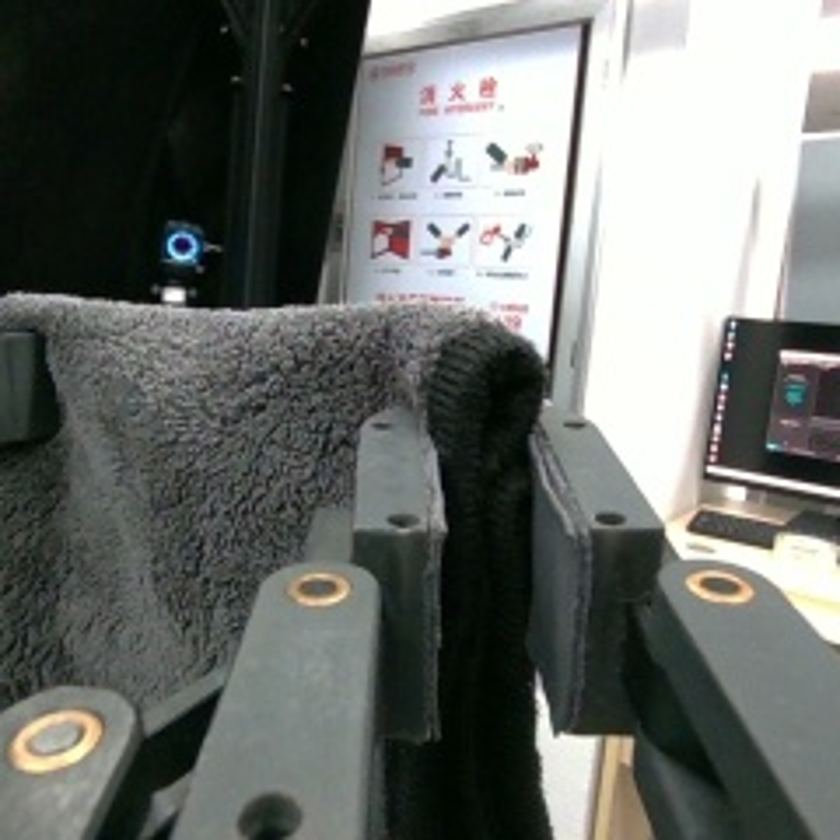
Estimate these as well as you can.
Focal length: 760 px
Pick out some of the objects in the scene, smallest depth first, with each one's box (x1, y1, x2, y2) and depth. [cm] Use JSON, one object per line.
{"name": "black camera", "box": [161, 220, 206, 280], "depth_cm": 144.7}
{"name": "fire hydrant instruction sign", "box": [346, 28, 581, 357], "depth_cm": 149.7}

